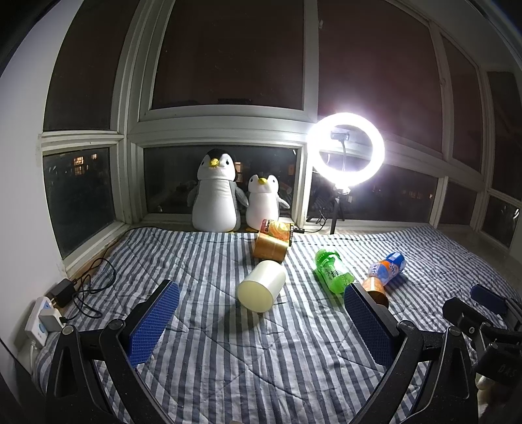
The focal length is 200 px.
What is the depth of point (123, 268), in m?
0.427
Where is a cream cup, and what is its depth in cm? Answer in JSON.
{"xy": [261, 289], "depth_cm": 34.2}
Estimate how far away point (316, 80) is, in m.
0.607
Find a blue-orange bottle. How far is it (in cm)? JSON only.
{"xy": [388, 267], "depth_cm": 41.8}
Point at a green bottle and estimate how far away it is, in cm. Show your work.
Pixel: (333, 271)
Opposite edges: (321, 279), (343, 262)
Span in the image = √((343 - 321)² + (279 - 262)²) = 28 px
Actual span ≈ 6.3 cm
Depth = focal length · actual span / span in the image = 200 · 6.3 / 28 = 45.0 cm
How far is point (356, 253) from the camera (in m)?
0.596
